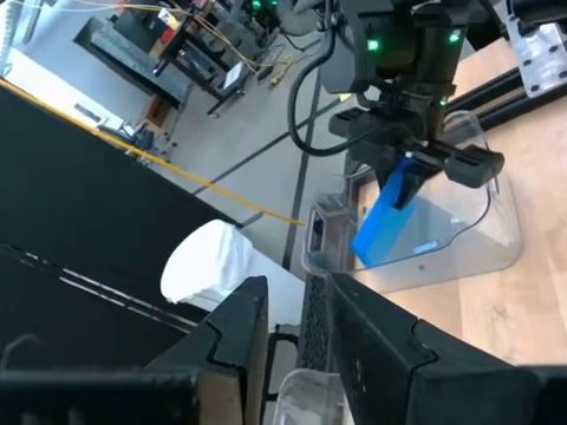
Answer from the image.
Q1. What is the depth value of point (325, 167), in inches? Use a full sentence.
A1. From the look of it, point (325, 167) is 96.1 in from the camera.

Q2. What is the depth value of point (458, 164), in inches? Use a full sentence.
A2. From the look of it, point (458, 164) is 14.5 in from the camera.

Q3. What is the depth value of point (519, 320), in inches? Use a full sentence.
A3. From the look of it, point (519, 320) is 15.9 in from the camera.

